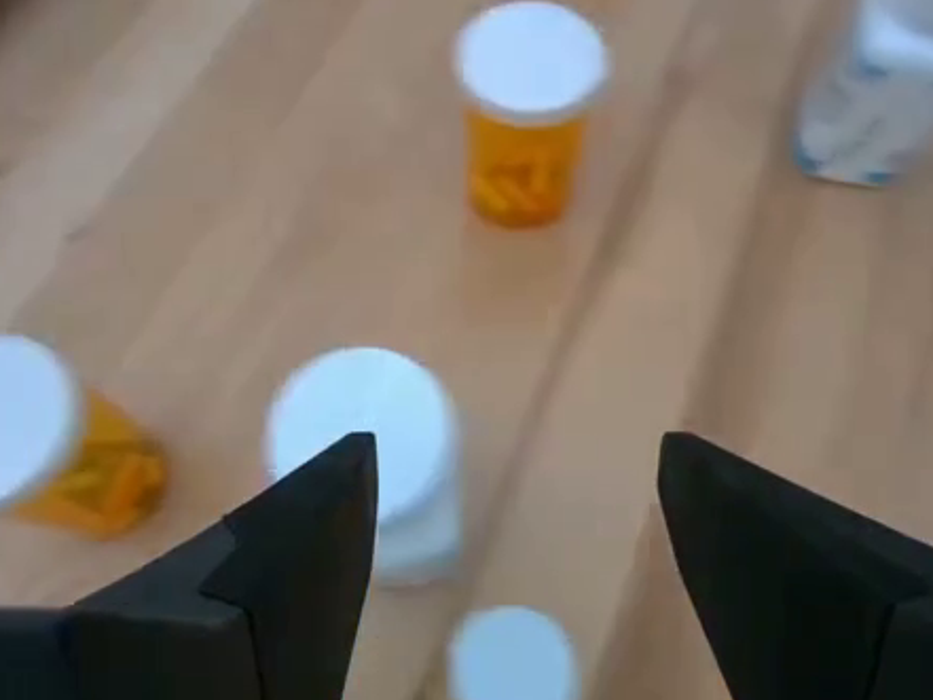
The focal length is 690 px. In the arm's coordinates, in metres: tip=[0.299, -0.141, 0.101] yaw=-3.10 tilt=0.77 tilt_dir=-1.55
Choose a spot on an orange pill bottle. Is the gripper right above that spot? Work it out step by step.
Orange pill bottle: at (15, 438)
Where the gripper would land: (479, 556)
Error right in the image ≈ -0.112 m
Error up in the image ≈ 0.020 m
Image right, in the arm's axes = (cos(yaw), sin(yaw)) = (cos(-3.10), sin(-3.10)) = (-0.999, -0.042)
Image up, in the arm's axes = (-sin(yaw), cos(yaw)) = (0.042, -0.999)
Move = error right × image right + error up × image up = -0.112 × (-0.999, -0.042) + 0.020 × (0.042, -0.999) = (0.113, -0.015) m
Goal = tip + move = (0.299, -0.141) + (0.113, -0.015) = (0.412, -0.156) m
Distance to move = √(0.113² + (-0.015)²) = 0.114 m
Lined up (within 0.02 m)? 0.114 ≥ 0.02, so no
